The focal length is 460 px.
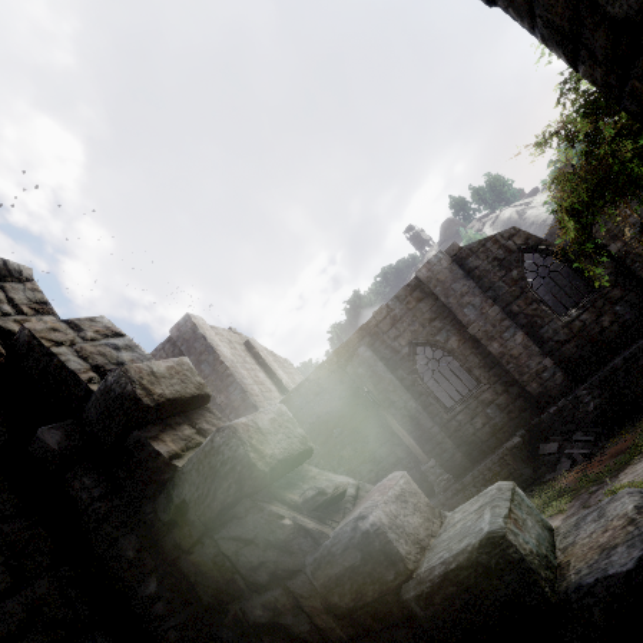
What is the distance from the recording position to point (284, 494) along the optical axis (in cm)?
297

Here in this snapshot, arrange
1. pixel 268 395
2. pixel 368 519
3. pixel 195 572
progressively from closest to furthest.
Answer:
pixel 368 519 < pixel 195 572 < pixel 268 395

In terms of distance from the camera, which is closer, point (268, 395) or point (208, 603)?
point (208, 603)

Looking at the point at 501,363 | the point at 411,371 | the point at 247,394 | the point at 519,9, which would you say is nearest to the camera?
the point at 519,9

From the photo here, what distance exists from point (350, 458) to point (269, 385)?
23.2 feet

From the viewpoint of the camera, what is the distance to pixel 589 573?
6.71 feet

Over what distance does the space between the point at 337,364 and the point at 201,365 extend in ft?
20.6

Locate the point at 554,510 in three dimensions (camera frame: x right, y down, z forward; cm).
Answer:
(592, 481, 1121)

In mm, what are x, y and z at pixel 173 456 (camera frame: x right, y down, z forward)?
(-1061, 973, 3194)

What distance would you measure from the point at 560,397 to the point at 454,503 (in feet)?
17.8

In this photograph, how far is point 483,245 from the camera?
1823 centimetres

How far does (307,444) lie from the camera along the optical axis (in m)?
3.38

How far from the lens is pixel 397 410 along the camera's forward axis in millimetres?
17866

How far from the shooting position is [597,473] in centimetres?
1150

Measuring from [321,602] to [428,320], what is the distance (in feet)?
53.8

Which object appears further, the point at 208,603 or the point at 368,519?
the point at 208,603

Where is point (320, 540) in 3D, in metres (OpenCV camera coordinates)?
(-0.01, 1.31, 2.61)

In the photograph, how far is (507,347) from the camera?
1709 centimetres

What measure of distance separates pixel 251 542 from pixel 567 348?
1689 cm

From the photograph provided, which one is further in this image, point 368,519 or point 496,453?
point 496,453

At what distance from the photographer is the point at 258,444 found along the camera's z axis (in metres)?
2.99

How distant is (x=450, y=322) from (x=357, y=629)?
16414 mm

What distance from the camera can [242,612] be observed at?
9.48 feet
